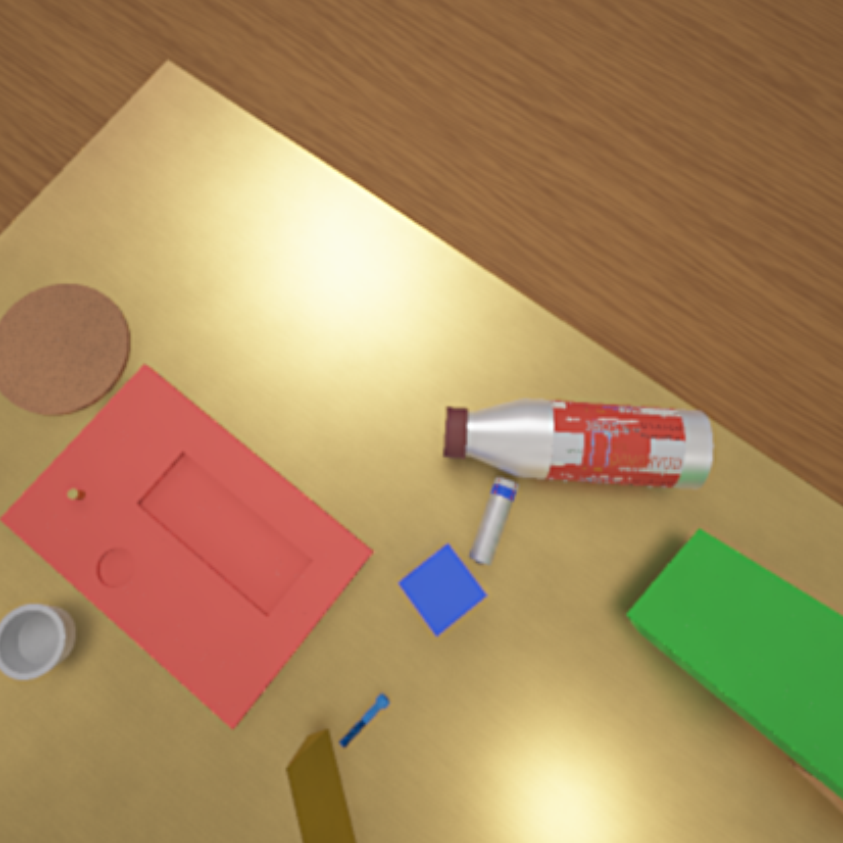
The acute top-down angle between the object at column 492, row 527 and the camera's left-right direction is 69 deg.
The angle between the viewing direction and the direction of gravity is 11 deg.
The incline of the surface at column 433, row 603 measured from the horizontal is 0 deg.
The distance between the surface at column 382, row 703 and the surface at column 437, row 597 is 7.1 centimeters.
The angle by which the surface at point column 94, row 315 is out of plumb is 90 deg.
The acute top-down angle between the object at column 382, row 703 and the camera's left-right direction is 45 deg.
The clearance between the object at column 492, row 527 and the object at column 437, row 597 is 0.5 centimeters.
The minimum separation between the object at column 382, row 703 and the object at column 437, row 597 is 4.6 centimeters.
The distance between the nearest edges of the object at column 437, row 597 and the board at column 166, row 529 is 2.3 centimeters.
